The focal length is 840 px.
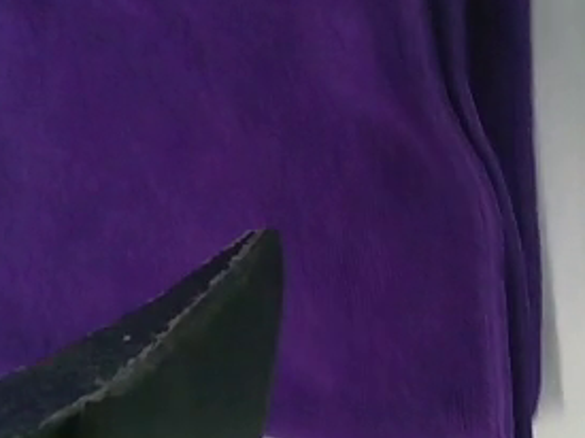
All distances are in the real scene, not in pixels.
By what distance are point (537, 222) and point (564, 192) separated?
0.40 inches

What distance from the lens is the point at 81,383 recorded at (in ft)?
0.28

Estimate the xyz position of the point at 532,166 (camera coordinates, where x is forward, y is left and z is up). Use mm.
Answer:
(186, -56, 12)

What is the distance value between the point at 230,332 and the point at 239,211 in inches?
4.50

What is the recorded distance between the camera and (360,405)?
0.23 metres

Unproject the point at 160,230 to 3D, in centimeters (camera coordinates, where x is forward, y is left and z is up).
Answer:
(24.4, 3.7, -0.4)

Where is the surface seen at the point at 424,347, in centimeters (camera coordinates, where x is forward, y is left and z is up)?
(21.0, -3.4, -3.4)

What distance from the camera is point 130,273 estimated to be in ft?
0.83

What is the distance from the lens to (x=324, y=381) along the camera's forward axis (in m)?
0.23

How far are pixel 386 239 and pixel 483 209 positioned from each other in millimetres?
28

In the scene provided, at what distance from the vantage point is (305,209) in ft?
0.71

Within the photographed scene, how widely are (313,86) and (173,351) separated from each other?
0.12 meters

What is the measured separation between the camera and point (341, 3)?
0.629ft

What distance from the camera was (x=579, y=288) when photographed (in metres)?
0.19

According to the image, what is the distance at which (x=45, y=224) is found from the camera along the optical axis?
0.873 feet

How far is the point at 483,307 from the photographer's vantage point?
19.9 cm

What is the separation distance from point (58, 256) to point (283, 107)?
9.7 centimetres
